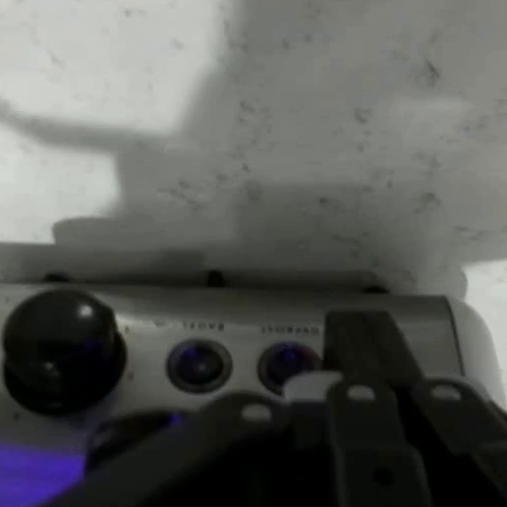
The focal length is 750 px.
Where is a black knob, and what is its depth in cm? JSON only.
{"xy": [64, 347], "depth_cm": 17.0}
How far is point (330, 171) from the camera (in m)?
0.197
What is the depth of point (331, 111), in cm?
18.4
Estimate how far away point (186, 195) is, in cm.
20.6
